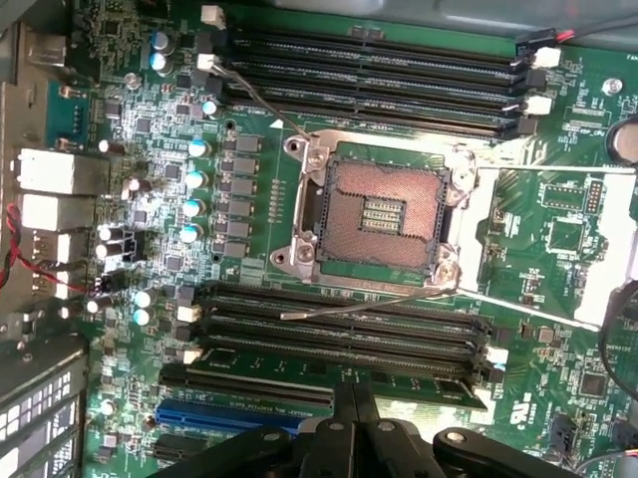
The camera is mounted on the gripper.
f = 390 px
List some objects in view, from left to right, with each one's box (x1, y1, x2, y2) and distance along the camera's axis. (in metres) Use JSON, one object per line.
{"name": "green computer motherboard", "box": [47, 0, 638, 478], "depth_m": 0.197}
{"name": "black cable", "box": [558, 13, 638, 43], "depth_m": 0.171}
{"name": "black cable", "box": [574, 451, 638, 474], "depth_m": 0.203}
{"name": "black cable", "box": [597, 281, 638, 401], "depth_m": 0.191}

